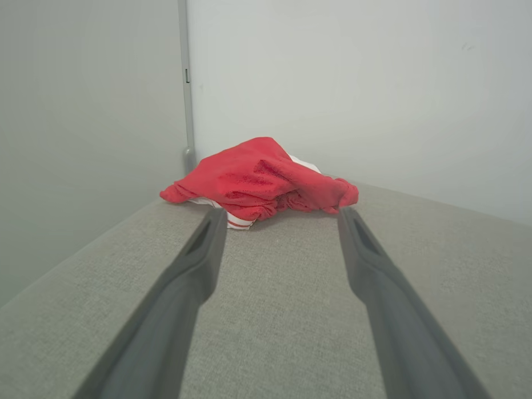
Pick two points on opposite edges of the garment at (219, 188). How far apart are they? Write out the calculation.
Physical size ≈ 21.0 cm
Endpoints: (164, 198), (318, 171)
Size in pixels = √((318 − 164)² + (198 − 171)²) = 156 px
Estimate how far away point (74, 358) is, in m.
0.207
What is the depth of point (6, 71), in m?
0.384
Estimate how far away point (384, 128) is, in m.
0.643
